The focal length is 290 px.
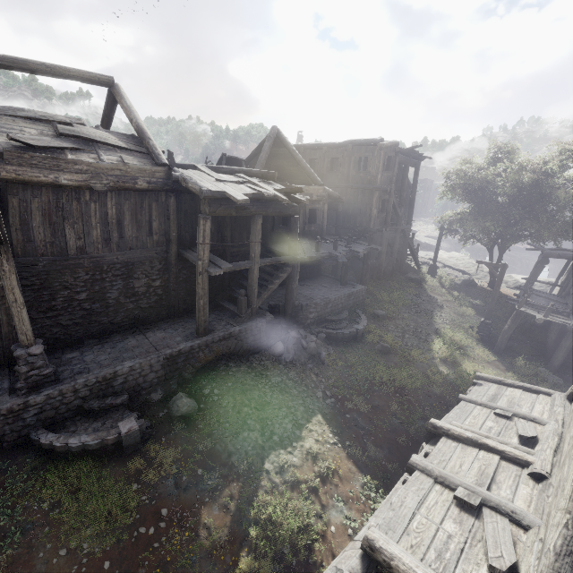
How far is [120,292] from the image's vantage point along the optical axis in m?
10.4

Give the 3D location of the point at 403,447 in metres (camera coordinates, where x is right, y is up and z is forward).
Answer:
(4.01, -5.51, 9.83)

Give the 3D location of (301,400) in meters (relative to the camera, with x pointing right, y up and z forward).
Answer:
(0.55, -4.23, 10.62)

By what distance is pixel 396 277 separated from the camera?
24.8 meters

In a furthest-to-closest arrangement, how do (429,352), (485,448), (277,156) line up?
(277,156) > (429,352) > (485,448)

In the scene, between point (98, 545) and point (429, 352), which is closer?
point (98, 545)

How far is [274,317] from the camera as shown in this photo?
14.2 meters

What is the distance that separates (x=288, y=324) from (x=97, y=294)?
26.6ft

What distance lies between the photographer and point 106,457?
287 inches

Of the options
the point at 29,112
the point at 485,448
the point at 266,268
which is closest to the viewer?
the point at 485,448

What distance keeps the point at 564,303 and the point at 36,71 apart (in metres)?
28.2

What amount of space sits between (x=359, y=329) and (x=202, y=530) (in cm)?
1032

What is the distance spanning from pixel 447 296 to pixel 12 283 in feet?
84.2

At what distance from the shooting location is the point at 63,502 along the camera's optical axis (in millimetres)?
6508

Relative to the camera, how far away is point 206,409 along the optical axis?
9.18 metres

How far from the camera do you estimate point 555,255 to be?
1916 centimetres

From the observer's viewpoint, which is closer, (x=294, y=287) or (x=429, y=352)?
(x=294, y=287)

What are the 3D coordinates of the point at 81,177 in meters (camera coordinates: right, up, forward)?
(-6.16, 3.28, 8.63)

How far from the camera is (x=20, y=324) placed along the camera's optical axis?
7141 mm

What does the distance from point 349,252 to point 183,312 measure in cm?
959

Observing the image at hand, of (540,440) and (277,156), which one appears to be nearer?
(540,440)

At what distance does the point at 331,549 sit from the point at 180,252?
33.6 feet

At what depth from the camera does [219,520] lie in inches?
270
